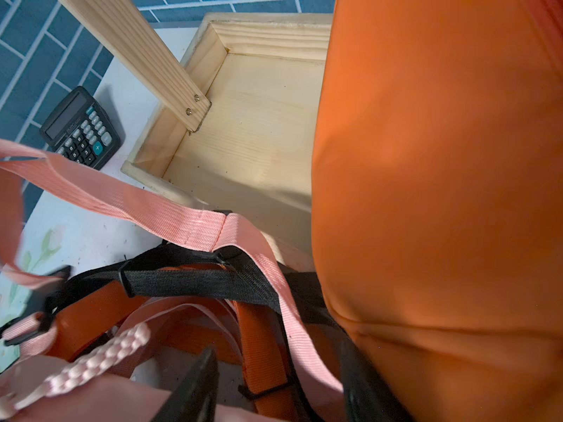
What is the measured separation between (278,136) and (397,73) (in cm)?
18.6

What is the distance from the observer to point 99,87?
47.8 centimetres

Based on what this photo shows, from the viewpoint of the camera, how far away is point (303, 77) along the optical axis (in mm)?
303

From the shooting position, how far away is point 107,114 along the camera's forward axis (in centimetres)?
44.0

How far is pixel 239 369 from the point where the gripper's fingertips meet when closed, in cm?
15.4

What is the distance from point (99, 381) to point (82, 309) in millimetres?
99

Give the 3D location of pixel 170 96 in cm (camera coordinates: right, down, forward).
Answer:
(-13.8, -13.2, 29.2)

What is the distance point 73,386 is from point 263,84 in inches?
13.04

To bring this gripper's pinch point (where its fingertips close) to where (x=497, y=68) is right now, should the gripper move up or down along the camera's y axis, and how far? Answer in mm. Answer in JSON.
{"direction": "up", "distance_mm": 103}

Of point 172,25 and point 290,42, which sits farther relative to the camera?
point 172,25

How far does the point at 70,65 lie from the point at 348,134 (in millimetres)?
633

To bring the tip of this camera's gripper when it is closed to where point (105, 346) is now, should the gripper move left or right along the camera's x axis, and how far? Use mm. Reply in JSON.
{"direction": "left", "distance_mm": 108}

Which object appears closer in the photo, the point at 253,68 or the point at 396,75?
the point at 396,75

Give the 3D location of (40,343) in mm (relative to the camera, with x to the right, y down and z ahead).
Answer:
(-202, 103, 188)

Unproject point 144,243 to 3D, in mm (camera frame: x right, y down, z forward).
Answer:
(-189, 43, 319)

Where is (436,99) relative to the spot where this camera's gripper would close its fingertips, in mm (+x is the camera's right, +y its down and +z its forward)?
(68, -97, 10)

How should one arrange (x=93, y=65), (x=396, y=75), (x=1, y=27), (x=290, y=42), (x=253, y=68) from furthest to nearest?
1. (x=93, y=65)
2. (x=1, y=27)
3. (x=253, y=68)
4. (x=290, y=42)
5. (x=396, y=75)

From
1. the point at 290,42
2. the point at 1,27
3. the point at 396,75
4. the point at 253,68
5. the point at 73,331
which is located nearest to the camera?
the point at 396,75

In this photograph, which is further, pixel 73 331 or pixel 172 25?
pixel 172 25

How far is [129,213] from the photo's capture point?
0.459 feet

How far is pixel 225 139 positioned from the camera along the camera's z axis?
0.32m

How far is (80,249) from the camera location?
0.36 m

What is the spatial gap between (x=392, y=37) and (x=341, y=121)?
0.04 m

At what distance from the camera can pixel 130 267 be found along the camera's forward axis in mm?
228

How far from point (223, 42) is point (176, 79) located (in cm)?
10.6

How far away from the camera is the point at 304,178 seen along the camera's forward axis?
0.868 feet

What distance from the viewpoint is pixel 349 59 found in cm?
13.2
